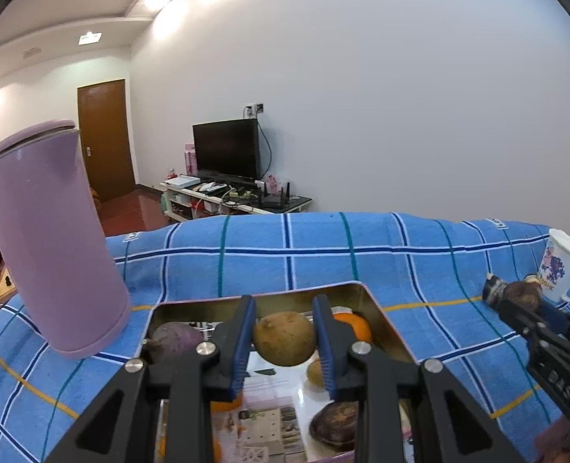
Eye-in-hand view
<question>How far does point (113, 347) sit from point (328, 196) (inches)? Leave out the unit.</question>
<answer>56.9</answer>
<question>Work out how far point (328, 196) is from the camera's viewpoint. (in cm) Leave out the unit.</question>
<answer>151.3</answer>
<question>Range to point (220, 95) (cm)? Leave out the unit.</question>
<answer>177.5</answer>
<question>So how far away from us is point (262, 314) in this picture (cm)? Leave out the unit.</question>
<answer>21.9</answer>
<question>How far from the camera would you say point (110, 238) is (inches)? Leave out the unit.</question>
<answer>12.7</answer>
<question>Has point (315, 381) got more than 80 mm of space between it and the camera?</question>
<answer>yes</answer>
